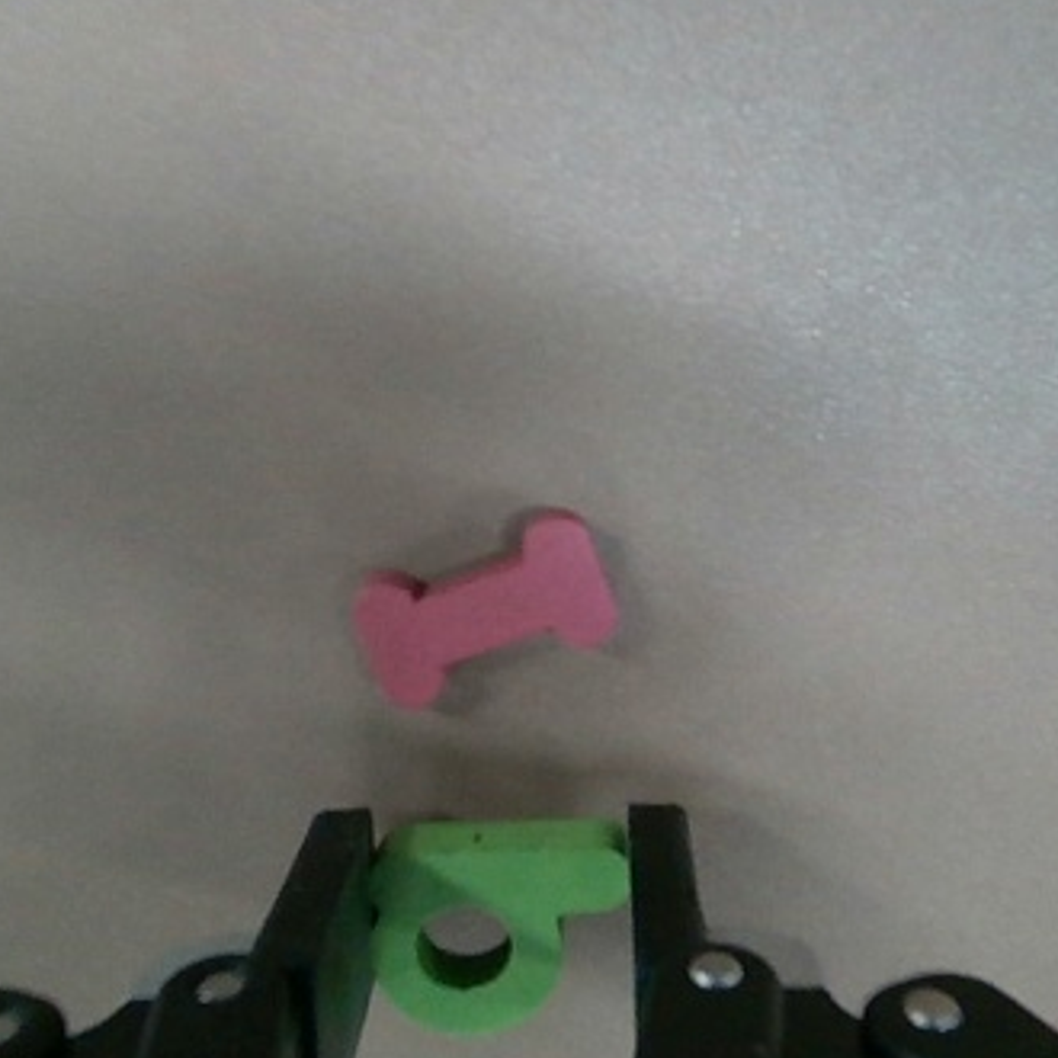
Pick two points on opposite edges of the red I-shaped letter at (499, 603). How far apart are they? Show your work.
Real span ≈ 3.2 cm
Endpoints: (363, 653), (604, 566)
Span in the image = sqrt((604 - 363)^2 + (653 - 566)^2) = 256 px
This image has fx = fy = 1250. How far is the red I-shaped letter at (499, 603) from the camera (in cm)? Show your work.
Depth = focal length * real span / span in the image = 1250 * 3.2 / 256 = 15.6 cm
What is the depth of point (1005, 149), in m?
0.156
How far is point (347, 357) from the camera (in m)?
0.157
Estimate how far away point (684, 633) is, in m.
0.162
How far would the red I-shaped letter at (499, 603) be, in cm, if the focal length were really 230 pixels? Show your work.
Depth = focal length * real span / span in the image = 230 * 3.2 / 256 = 2.9 cm
